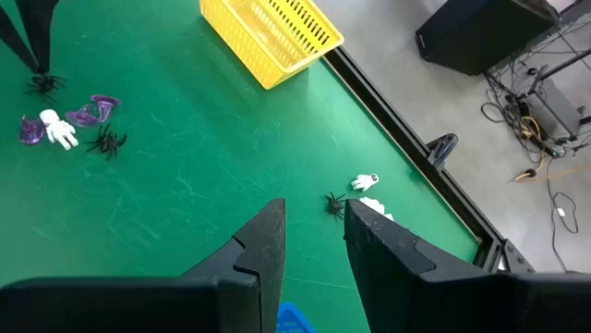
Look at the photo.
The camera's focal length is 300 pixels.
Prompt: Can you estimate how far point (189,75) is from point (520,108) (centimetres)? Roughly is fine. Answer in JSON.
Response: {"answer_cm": 295}

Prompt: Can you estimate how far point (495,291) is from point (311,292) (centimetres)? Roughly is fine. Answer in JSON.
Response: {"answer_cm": 27}

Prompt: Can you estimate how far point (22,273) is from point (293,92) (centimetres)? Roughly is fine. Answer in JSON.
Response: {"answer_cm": 30}

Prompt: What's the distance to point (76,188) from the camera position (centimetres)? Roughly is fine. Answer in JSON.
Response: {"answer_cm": 24}

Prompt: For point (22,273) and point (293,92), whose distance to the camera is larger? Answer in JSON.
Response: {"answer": "point (293,92)"}

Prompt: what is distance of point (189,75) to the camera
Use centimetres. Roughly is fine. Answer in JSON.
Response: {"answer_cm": 32}

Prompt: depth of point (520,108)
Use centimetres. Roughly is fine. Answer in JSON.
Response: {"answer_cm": 247}

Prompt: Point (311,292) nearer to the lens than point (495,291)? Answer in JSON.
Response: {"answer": false}

